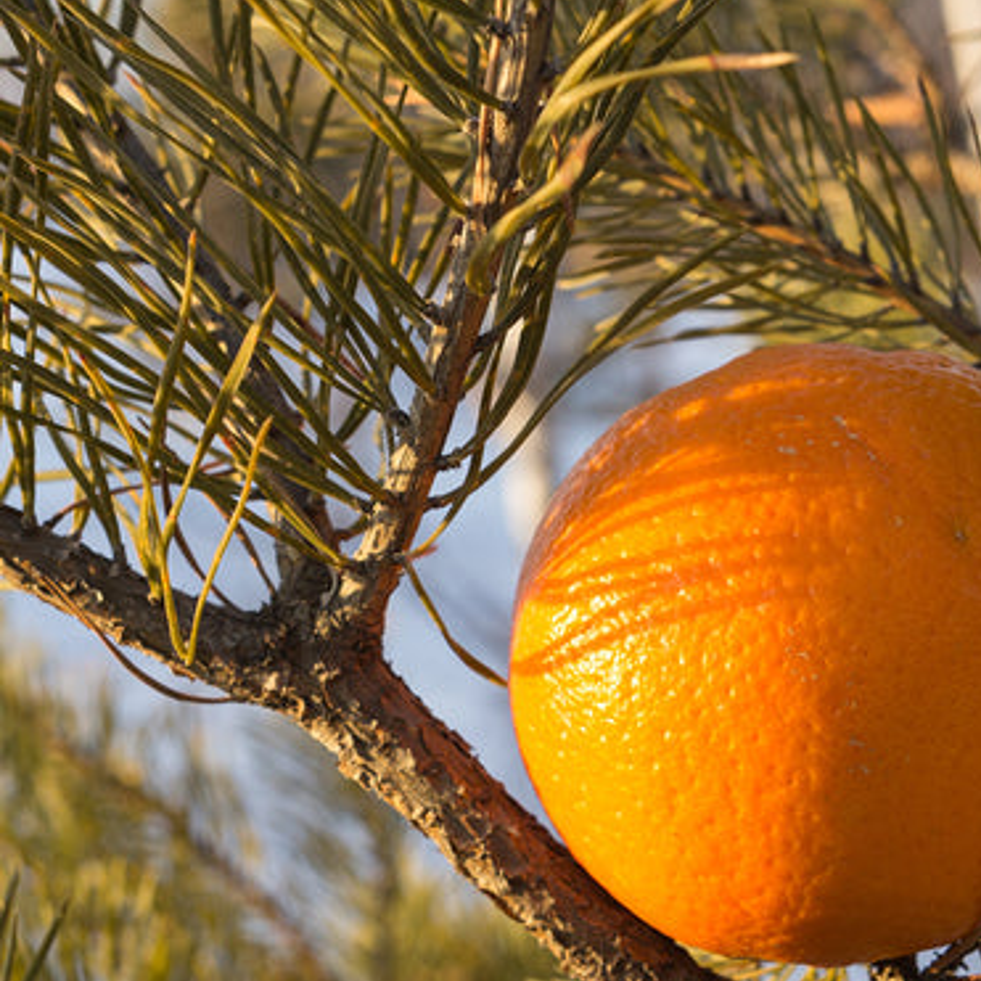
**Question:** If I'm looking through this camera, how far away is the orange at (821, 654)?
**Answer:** 258 millimetres.

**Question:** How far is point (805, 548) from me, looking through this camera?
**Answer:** 261 millimetres.

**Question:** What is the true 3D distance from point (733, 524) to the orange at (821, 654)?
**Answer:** 20 millimetres.

